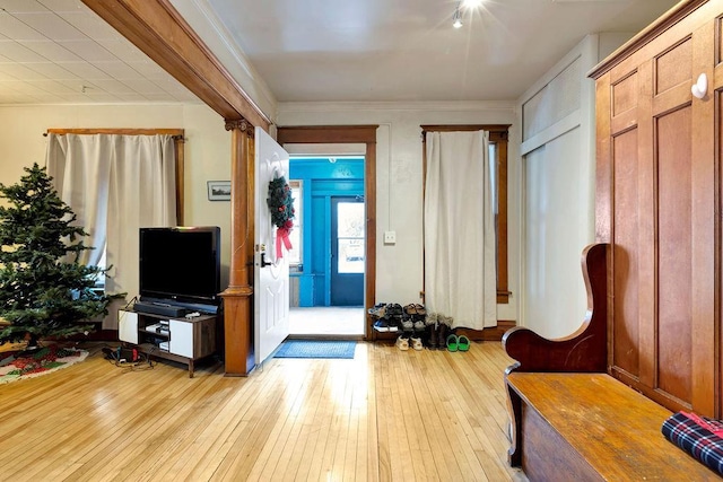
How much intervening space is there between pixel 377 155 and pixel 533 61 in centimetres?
170

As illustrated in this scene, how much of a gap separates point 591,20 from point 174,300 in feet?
13.4

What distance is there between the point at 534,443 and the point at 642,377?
0.53 meters

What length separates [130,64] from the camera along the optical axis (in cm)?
289

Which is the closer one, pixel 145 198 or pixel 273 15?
pixel 273 15

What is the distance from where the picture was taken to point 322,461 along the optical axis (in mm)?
1742

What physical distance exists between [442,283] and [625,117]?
261 cm

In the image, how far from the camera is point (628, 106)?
1.29 metres

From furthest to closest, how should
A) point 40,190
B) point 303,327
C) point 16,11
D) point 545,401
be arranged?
1. point 303,327
2. point 40,190
3. point 16,11
4. point 545,401

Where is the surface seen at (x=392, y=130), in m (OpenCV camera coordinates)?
(0.35, -1.26, 3.81)

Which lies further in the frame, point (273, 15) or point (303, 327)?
point (303, 327)

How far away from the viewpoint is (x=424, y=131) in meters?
3.77

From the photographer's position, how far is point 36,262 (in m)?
3.13

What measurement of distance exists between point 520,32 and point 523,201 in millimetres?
1723

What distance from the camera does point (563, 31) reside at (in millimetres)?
2461

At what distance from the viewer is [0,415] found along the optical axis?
2197mm

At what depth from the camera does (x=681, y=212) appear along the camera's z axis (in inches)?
42.6

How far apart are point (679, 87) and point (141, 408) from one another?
3.27 meters

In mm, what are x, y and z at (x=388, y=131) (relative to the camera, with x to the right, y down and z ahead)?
(303, -1251, 3812)

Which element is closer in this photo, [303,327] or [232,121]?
[232,121]

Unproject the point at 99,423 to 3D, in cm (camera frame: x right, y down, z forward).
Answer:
(-164, 115, 209)

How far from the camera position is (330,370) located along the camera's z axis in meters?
2.95

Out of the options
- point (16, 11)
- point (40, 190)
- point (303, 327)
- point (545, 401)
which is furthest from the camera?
point (303, 327)
